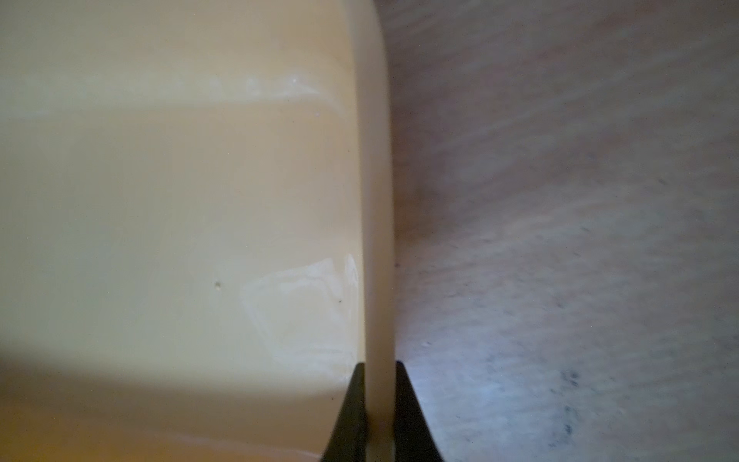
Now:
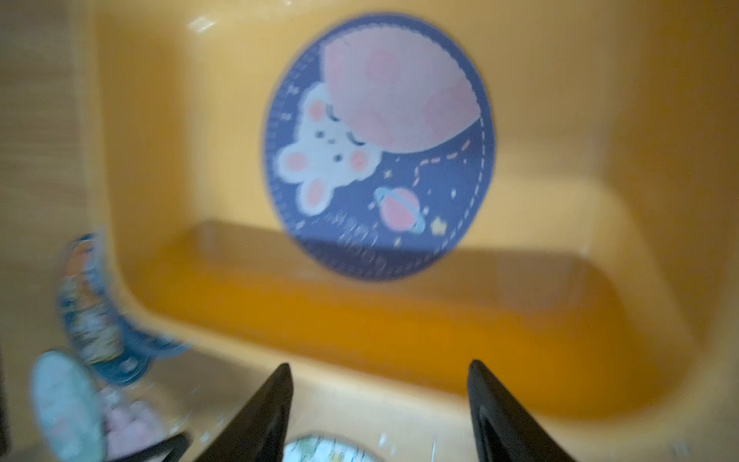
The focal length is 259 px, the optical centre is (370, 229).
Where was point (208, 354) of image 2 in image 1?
out of view
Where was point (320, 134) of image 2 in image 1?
out of view
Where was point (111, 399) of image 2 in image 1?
out of view
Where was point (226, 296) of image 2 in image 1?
out of view
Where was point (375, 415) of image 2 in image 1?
out of view
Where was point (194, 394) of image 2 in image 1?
out of view
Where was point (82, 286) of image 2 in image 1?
out of view
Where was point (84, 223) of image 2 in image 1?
out of view
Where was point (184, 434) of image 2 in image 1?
out of view
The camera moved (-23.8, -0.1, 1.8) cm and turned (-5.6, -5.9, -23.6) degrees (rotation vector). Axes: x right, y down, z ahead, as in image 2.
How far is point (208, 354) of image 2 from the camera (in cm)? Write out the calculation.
Same point in image 1: out of view, so can't triangulate
Estimated depth ≈ 27.7 cm
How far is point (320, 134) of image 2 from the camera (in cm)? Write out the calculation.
Same point in image 1: out of view, so can't triangulate
Estimated depth ≈ 20.4 cm
